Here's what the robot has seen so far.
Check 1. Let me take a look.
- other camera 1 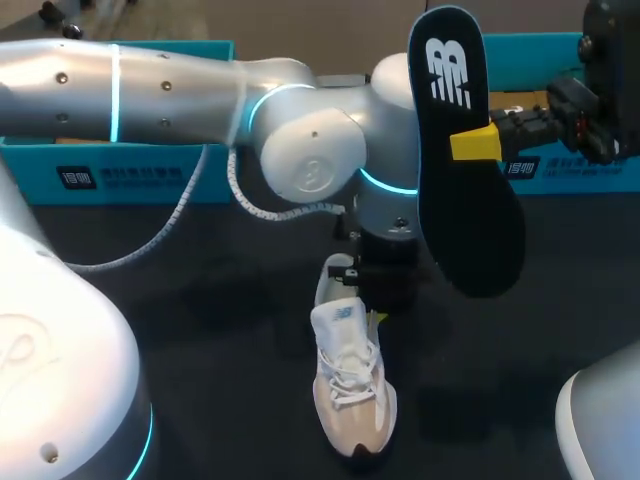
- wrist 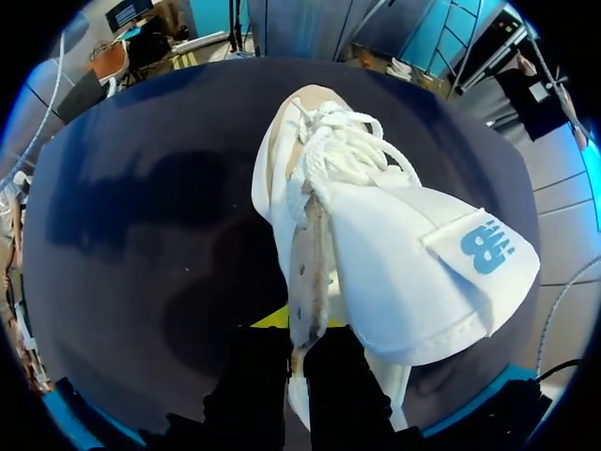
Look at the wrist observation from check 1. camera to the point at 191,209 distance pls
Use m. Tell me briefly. Around 0.179 m.
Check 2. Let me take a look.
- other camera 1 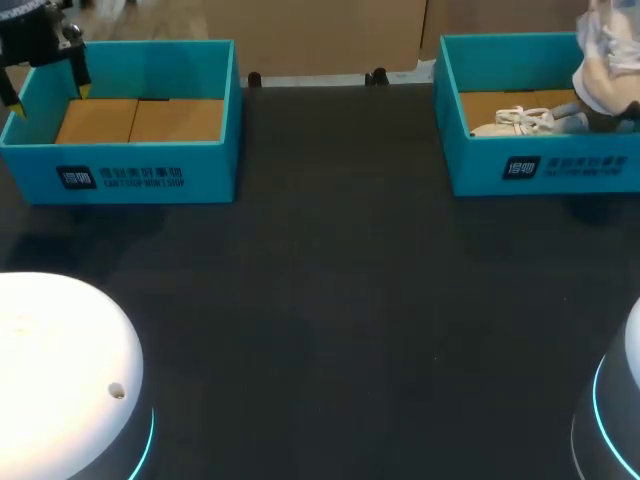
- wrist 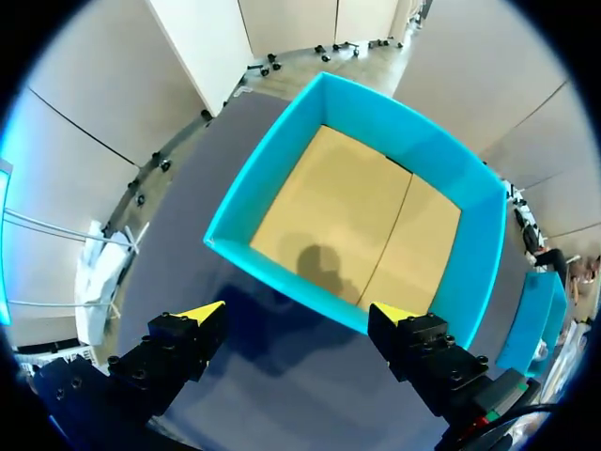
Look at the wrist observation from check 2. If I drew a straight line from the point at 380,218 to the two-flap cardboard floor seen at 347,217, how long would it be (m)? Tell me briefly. About 0.061 m.
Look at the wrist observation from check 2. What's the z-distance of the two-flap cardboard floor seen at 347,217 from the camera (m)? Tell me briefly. Looks like 0.335 m.
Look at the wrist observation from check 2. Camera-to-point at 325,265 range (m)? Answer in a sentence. It's about 0.324 m away.
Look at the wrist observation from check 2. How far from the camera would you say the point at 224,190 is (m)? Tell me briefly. 0.357 m from the camera.
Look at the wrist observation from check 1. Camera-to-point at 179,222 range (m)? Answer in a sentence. I'd estimate 0.176 m.
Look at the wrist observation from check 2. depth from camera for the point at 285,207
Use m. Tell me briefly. About 0.343 m from the camera.
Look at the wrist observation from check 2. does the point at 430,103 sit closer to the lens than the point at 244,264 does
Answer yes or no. No
